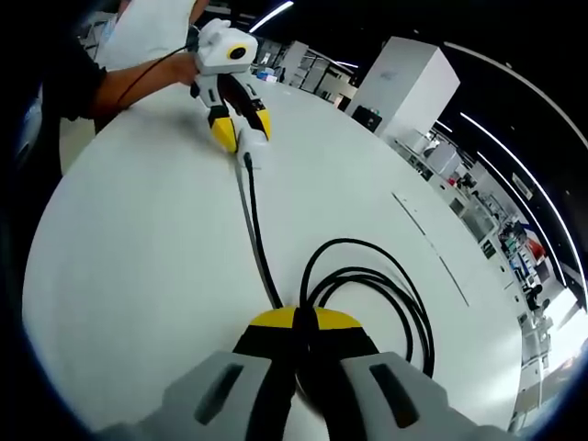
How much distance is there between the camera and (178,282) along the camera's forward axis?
105mm

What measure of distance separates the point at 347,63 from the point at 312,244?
7.118m

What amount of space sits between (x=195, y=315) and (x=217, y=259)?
0.151 feet

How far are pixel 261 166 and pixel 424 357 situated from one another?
29.4cm

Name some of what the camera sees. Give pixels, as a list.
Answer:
- cable (367,280)

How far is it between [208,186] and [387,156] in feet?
2.522

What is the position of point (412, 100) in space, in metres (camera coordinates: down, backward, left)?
(-1.860, -2.151, -1.627)

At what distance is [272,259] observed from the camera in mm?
154

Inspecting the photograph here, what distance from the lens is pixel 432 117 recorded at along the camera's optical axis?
246.3 cm

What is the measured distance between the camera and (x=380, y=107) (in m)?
2.481

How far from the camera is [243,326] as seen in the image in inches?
4.19

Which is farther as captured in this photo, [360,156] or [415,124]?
[415,124]

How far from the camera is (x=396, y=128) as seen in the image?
249.4 centimetres

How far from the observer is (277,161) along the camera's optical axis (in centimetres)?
27.5

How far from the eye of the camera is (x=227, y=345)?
93 millimetres

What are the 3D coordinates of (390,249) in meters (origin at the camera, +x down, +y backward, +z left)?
(0.034, -0.244, -0.116)

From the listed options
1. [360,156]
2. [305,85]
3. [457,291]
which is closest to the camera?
[457,291]
